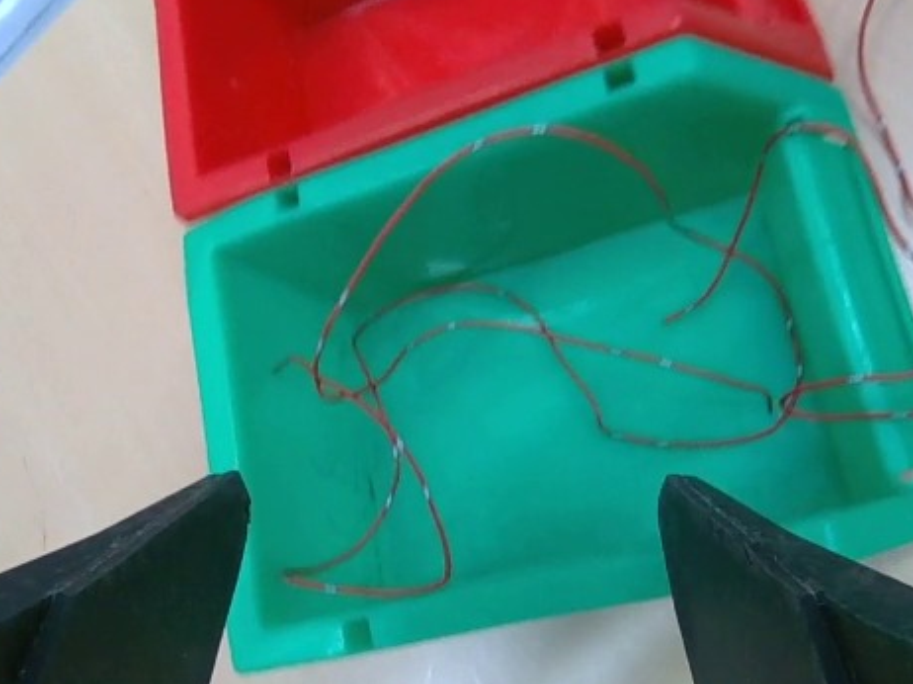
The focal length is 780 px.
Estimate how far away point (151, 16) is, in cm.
33.1
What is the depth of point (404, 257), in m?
0.234
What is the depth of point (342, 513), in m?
0.230
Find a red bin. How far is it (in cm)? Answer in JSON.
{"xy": [325, 38], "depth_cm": 29.5}
